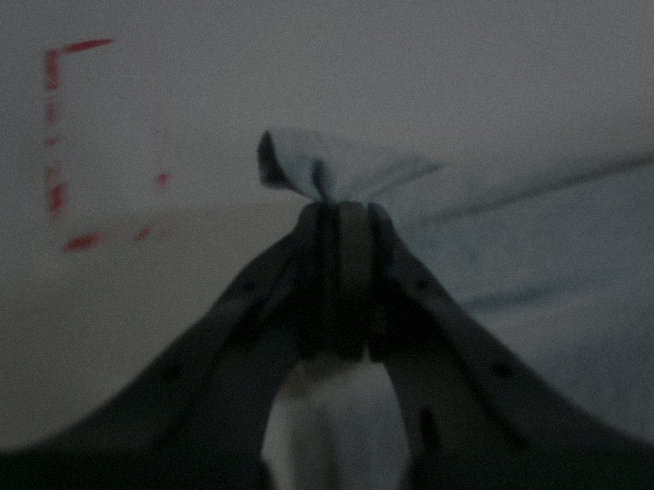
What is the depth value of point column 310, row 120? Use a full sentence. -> Point column 310, row 120 appears at a camera distance of 9.3 in.
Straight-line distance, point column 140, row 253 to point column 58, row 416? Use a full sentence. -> Point column 140, row 253 and point column 58, row 416 sit about 4.2 in from each other.
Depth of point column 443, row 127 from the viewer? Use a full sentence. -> The depth of point column 443, row 127 is 8.4 in.
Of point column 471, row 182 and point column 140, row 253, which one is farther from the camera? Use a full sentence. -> As for point column 140, row 253 and point column 471, row 182, the farther away is point column 140, row 253.
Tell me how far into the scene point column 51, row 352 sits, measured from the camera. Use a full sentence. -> In camera coordinates, point column 51, row 352 has a depth of 9.4 in.
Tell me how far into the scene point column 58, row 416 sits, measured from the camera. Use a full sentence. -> Measured from the camera, point column 58, row 416 is 8.9 in away.
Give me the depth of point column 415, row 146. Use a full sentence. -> From the viewpoint of this photo, point column 415, row 146 is 8.4 in away.
